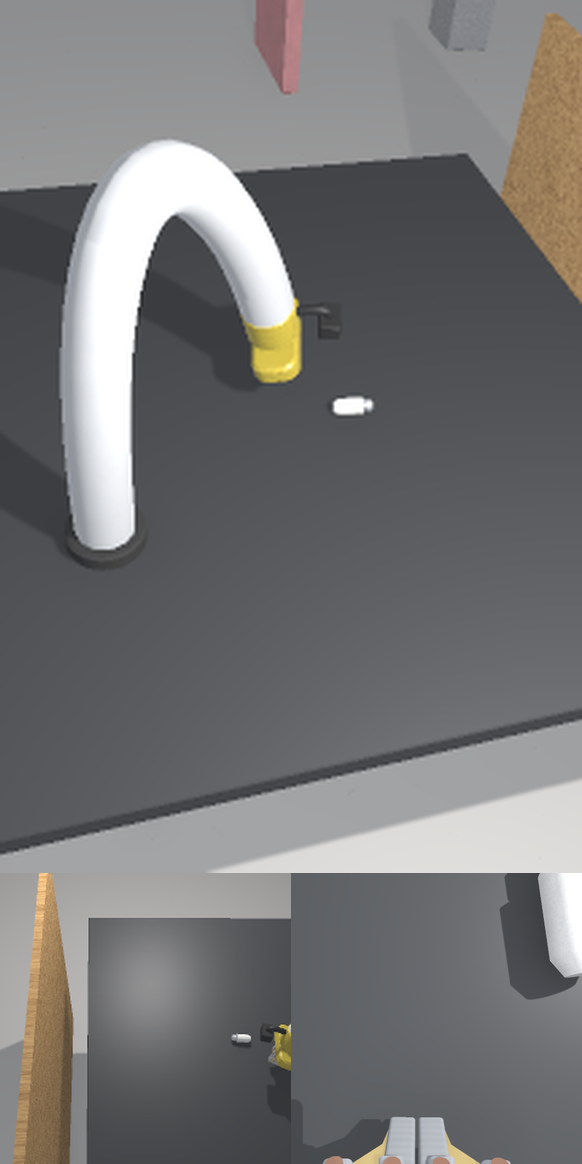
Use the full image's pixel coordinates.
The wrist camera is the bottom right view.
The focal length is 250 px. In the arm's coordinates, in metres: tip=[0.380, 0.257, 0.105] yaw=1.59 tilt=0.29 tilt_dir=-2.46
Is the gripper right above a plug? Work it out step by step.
Plug: at (576, 921)
Spot straight below the gripper: (425, 1123)
Gap right in the image: about 0.050 m
Gap up in the image: about 0.076 m
Image right, in the arm's axes = (cos(yaw), sin(yaw)) = (cos(1.59), sin(1.59)) = (-0.019, 1.000)
Image up, in the arm's axes = (-sin(yaw), cos(yaw)) = (-1.000, -0.019)
Move = gap right * image right + gap up * image up = 0.050 * (-0.019, 1.000) + 0.076 * (-1.000, -0.019) = (-0.077, 0.049) m
Goal = tip + move = (0.380, 0.257) + (-0.077, 0.049) = (0.303, 0.306) m
Length of the move = sqrt((-0.077)^2 + 0.049^2) = 0.091 m
Lined up (within 0.02 m)? 0.091 >= 0.02, so no
